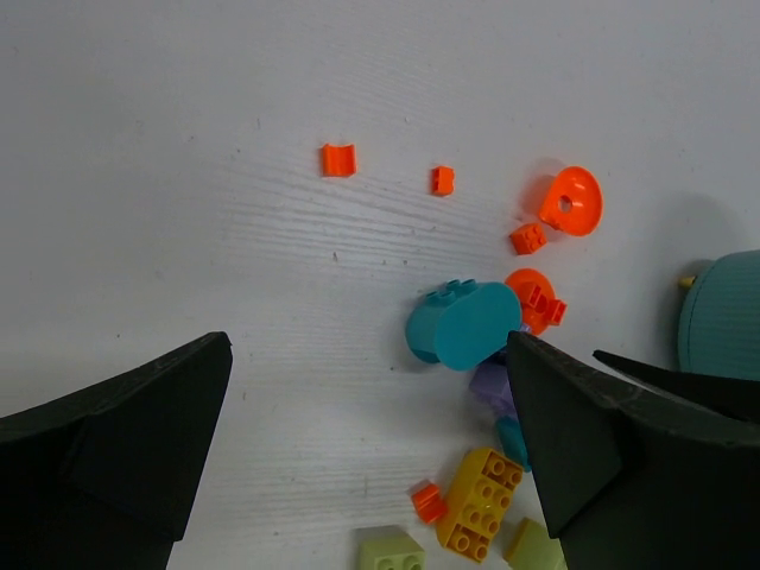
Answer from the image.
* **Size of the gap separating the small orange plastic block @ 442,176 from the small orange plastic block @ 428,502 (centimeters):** 17.4
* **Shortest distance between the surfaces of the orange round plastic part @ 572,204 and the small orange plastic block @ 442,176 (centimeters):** 6.2
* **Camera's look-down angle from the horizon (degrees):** 65
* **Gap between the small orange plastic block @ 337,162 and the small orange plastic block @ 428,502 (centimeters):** 18.7
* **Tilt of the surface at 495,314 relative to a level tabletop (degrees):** 1
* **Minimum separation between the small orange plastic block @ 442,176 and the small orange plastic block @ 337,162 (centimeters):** 5.3
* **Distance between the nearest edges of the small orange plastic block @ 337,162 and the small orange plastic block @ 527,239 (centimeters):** 11.5
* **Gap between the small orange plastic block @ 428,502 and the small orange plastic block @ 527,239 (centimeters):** 15.5
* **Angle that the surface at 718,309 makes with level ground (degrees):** 84
